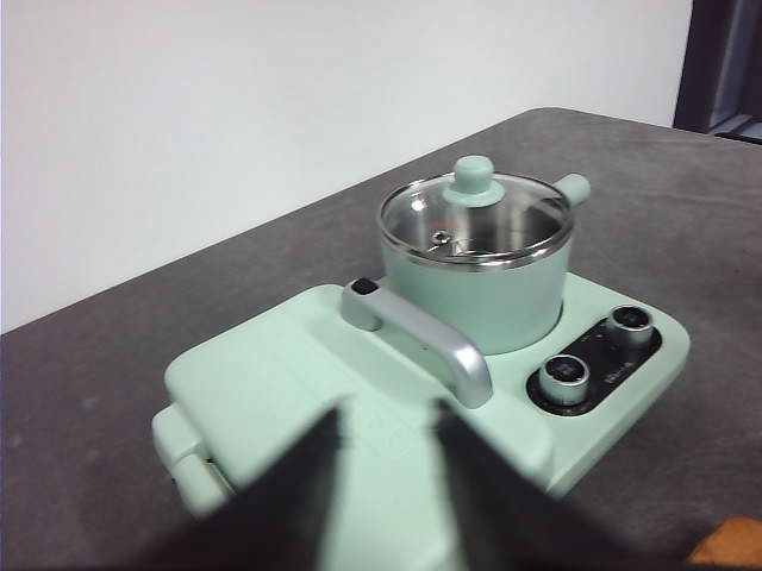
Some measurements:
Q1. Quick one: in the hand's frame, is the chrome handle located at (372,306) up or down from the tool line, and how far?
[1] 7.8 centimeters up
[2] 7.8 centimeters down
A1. 2

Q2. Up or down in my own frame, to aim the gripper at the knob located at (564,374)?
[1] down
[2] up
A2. 1

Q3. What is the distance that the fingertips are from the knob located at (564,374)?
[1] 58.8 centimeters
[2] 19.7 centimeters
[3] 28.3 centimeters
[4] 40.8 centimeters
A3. 3

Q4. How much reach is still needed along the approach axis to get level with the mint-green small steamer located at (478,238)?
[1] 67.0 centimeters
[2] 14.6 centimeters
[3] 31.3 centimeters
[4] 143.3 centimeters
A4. 3

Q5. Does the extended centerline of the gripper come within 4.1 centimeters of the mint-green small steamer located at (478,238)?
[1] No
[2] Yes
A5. 1

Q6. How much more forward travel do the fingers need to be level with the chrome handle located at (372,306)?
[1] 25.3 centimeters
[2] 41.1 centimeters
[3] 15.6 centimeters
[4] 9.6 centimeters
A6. 1

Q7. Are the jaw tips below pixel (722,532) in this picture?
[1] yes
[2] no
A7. 2

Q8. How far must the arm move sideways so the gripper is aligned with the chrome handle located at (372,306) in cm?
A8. 1.4 centimeters to the left

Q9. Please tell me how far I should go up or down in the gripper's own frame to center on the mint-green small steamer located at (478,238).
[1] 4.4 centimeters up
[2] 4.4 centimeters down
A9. 2

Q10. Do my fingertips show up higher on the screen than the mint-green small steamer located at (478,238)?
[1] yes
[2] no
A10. 2

